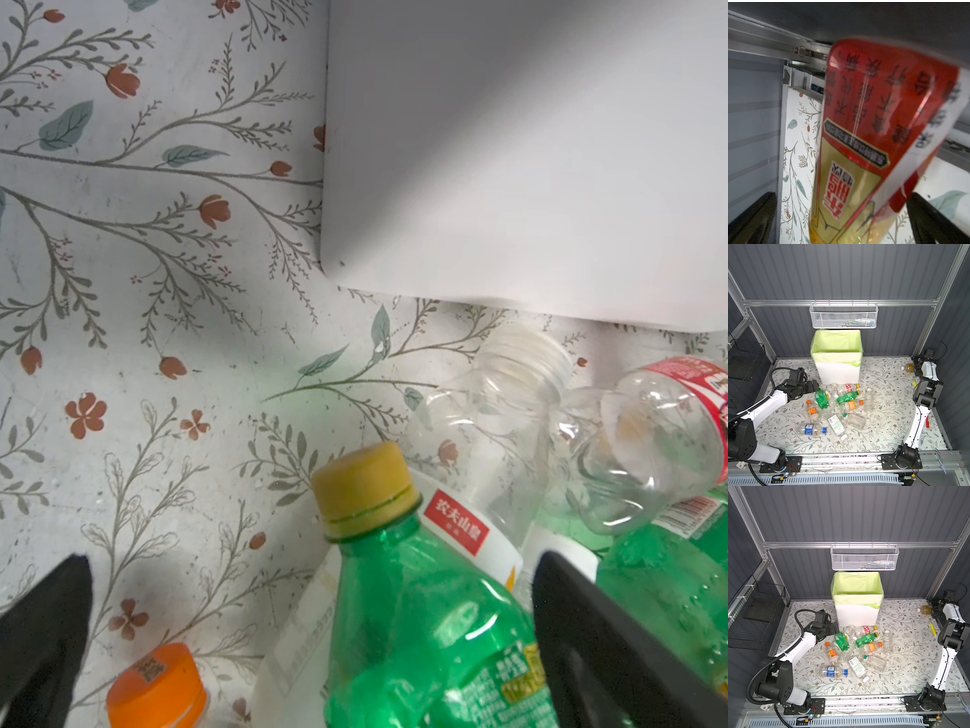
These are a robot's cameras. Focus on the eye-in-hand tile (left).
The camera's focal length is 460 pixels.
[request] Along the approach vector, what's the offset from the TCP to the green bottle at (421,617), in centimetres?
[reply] 2 centimetres
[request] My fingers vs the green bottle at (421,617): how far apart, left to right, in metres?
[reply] 0.03 metres to the right
